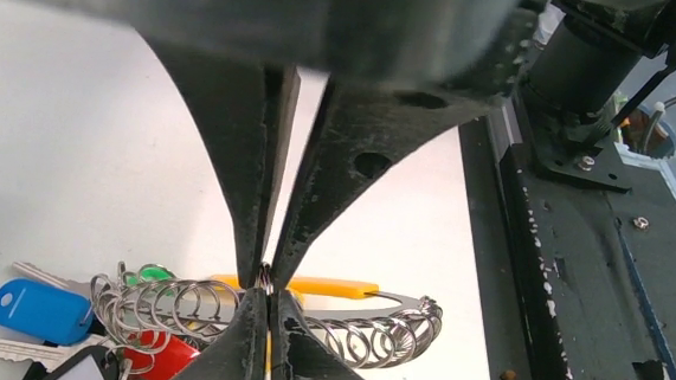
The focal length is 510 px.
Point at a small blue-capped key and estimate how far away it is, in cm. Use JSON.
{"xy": [33, 307], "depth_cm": 21.2}
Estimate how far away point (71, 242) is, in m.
0.258
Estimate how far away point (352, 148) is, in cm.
10.3
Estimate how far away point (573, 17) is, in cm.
36.0
